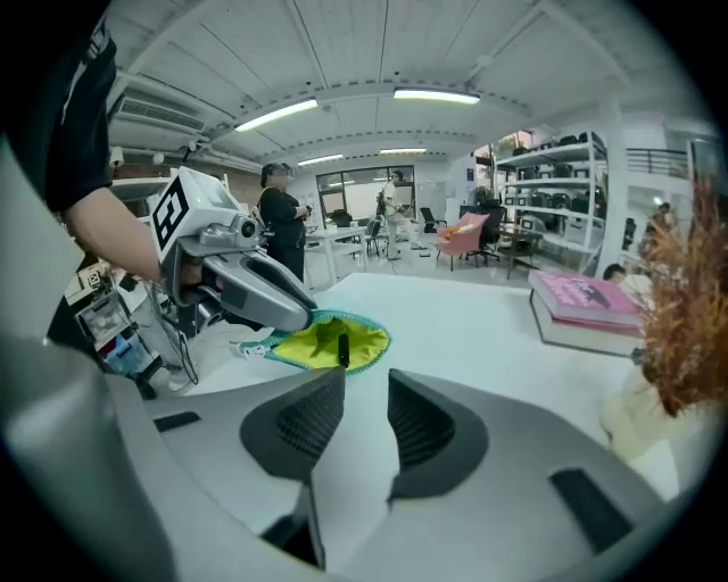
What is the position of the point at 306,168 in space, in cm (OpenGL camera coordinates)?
(-187.4, 372.9, -457.1)

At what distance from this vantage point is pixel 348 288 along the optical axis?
0.49 meters

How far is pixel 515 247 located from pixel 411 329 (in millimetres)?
2693

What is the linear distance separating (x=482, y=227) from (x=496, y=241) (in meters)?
0.50

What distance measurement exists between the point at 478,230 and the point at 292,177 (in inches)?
212.00

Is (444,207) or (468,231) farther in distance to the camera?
(444,207)

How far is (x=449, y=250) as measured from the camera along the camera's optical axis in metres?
2.45

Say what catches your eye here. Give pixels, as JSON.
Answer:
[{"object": "dark pen", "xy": [342, 346]}]

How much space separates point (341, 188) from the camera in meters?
4.89

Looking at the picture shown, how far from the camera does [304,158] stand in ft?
12.91

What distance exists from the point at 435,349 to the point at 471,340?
0.07 meters

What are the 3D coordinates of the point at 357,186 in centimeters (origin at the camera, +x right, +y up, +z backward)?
(-27.9, 313.7, -486.5)

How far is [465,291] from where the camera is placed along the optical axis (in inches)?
16.05

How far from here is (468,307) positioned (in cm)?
34.4

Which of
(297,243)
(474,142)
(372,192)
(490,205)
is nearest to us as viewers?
(297,243)

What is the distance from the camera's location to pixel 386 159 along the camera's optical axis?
451.7 centimetres

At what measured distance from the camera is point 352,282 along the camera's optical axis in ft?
1.74

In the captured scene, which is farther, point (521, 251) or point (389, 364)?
point (521, 251)
